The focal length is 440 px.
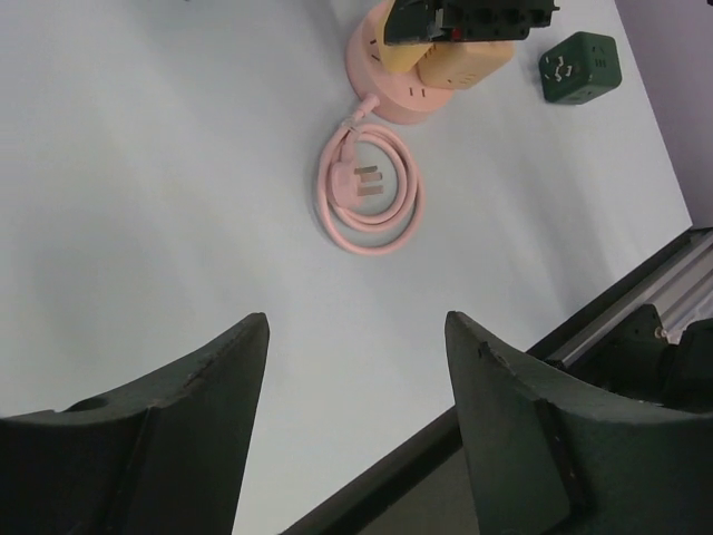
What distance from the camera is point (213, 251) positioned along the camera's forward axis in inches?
12.57

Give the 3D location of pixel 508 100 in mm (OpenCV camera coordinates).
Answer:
(160, -184, 467)

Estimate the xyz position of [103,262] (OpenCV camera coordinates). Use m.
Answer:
(-0.171, -0.006, 0.288)

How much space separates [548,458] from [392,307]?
1.023 feet

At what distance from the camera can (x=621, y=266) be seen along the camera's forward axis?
52.5 cm

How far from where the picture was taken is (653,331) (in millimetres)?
519

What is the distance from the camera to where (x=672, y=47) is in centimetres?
56.7

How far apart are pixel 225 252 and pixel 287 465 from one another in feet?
0.547

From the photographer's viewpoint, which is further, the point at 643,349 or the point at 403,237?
the point at 643,349

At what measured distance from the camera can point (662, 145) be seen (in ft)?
1.932

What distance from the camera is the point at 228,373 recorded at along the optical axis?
0.347 feet

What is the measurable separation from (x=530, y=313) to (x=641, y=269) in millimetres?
209

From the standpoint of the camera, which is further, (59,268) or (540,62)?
(540,62)

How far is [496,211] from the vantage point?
444mm

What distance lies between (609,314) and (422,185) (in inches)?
11.41

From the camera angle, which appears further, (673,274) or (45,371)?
(673,274)

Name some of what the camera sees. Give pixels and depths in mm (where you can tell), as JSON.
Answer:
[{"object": "tabletop", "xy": [167, 167], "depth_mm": 311}, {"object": "pink cable coil", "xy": [332, 207]}]

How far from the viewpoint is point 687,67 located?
22.19 inches
